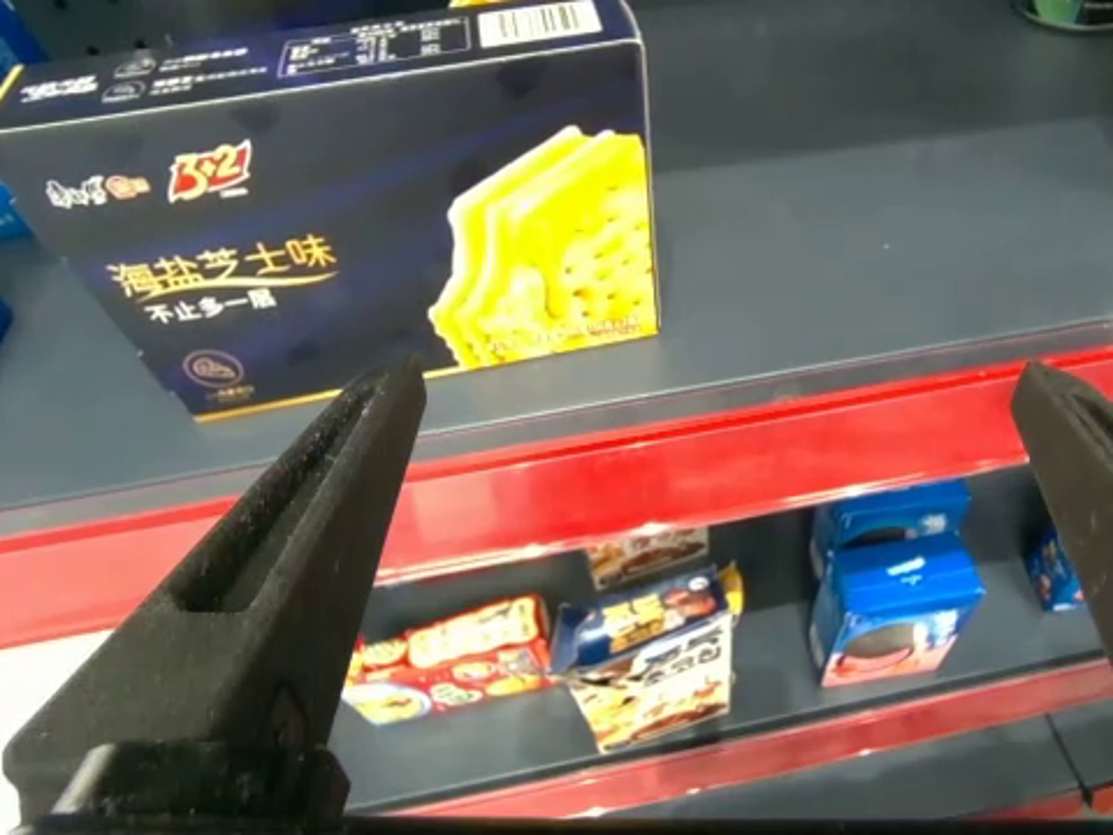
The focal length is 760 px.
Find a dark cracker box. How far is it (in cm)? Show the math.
Pixel: (358, 198)
Opposite edges: (57, 253), (650, 160)
Size in pixels = √((650 - 57)² + (253 - 160)²) = 600 px
Physical size ≈ 16.4 cm
Depth = focal length · physical size / size in pixels = 760 · 16.4 / 600 = 20.8 cm
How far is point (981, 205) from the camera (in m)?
0.31
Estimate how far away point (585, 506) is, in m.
0.26
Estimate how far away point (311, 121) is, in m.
0.19
